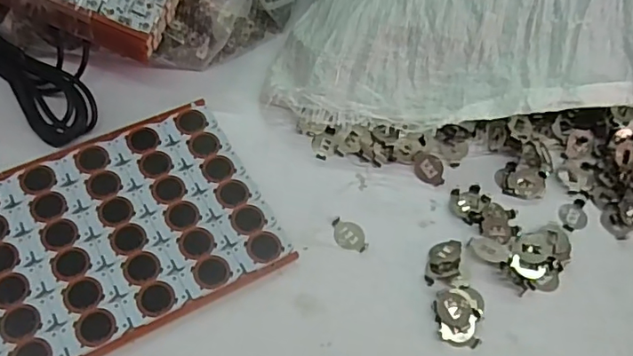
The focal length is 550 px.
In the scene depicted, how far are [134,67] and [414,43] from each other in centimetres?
17.2

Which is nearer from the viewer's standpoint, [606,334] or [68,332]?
[68,332]

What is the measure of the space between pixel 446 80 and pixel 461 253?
0.341ft

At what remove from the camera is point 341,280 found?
28.4cm

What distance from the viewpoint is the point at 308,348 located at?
0.862 ft

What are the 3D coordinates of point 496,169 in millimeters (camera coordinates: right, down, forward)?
(106, -5, 336)

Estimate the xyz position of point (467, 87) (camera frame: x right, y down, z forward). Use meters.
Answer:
(0.087, -0.053, 0.328)

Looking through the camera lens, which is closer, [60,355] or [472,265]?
[60,355]

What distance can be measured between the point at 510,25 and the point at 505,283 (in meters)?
0.150

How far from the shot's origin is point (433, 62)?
33.1 cm

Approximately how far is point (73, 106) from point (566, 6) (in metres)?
0.289

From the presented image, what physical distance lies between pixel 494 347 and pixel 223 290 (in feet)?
0.444

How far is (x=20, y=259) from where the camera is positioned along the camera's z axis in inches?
10.19

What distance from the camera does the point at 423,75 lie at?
0.331 m

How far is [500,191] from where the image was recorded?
326 mm

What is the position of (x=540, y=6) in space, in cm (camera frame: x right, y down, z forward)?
(12.9, -10.0, 32.9)

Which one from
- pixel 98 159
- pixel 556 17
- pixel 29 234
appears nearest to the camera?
pixel 29 234

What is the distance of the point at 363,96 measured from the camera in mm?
326

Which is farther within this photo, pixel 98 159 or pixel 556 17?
pixel 556 17

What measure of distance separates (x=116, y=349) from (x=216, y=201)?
0.089 m

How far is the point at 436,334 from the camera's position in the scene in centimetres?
27.6

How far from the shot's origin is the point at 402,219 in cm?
30.9

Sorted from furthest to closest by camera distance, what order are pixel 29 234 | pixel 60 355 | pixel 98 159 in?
pixel 98 159
pixel 29 234
pixel 60 355
